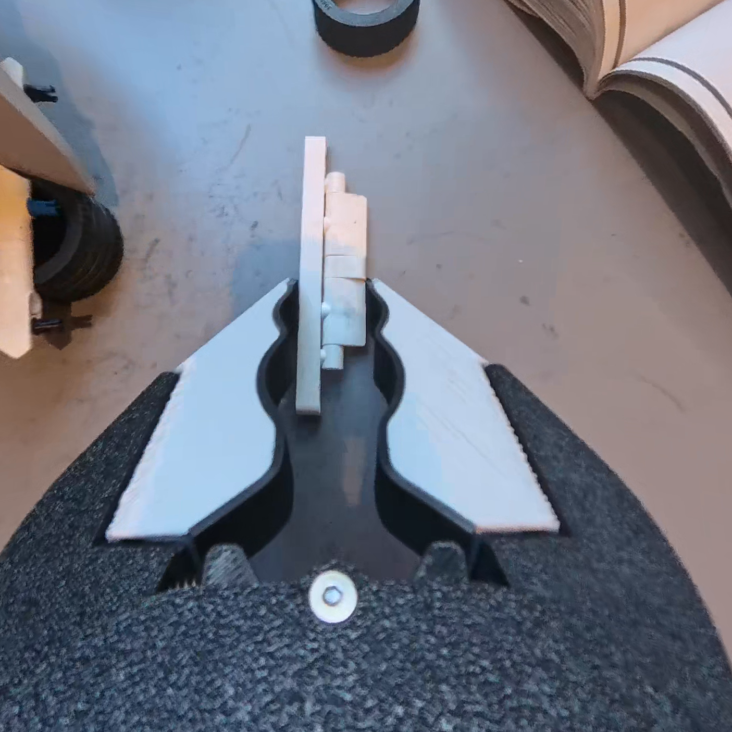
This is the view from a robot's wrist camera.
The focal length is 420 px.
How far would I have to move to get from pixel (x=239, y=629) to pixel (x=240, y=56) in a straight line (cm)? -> ~19.4 cm
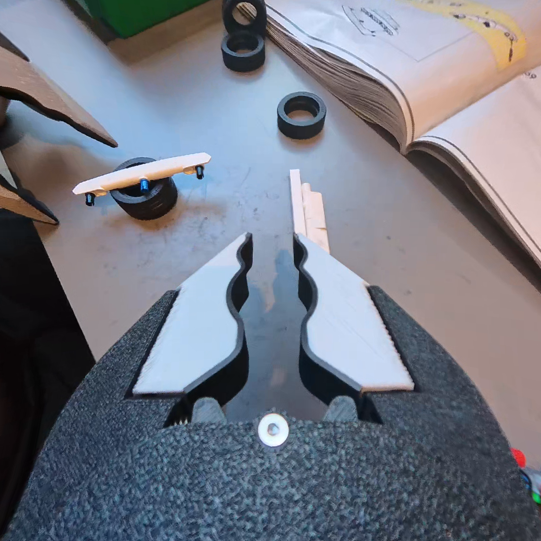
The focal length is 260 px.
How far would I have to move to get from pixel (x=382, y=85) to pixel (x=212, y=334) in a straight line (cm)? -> ~22.8 cm
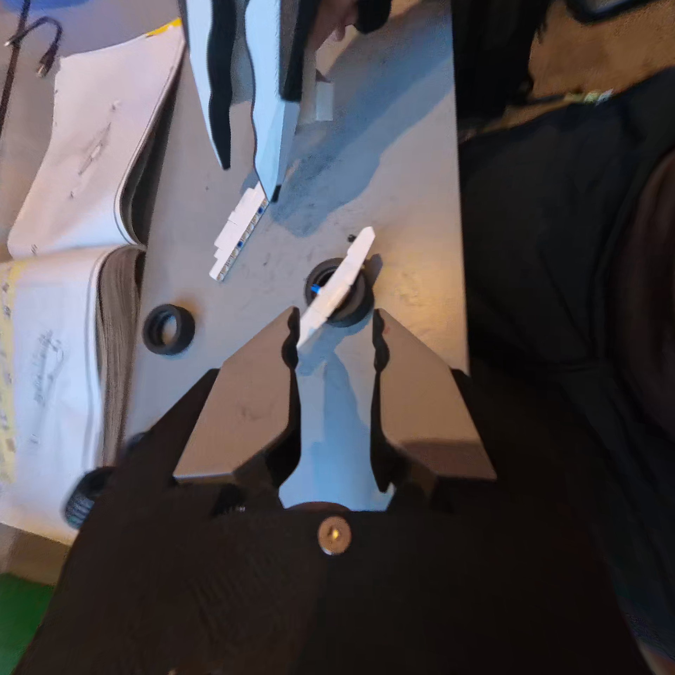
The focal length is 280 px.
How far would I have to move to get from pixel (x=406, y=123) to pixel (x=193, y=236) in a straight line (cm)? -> ~19.7 cm
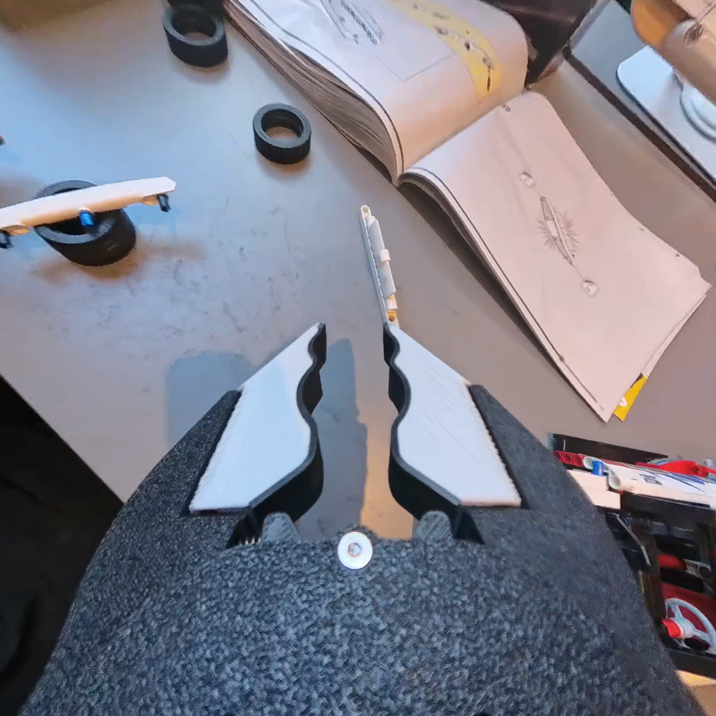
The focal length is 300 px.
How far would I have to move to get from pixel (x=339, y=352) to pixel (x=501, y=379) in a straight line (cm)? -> ~12.4 cm
